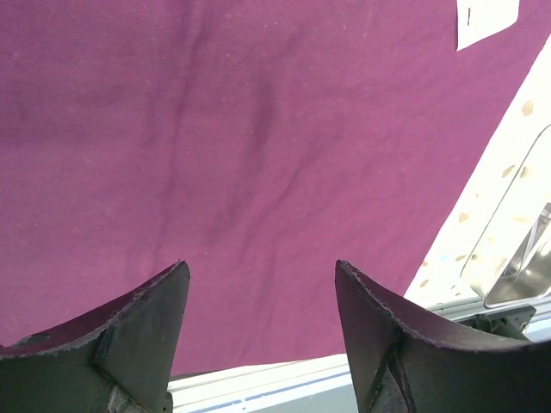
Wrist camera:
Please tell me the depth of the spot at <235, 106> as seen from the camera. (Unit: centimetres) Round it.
22 cm
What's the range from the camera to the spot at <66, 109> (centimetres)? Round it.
19 cm
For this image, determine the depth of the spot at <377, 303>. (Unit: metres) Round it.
0.09 m
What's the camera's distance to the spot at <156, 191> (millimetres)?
230 mm
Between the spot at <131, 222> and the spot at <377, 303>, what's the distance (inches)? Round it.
8 in
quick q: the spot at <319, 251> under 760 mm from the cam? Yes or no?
Yes
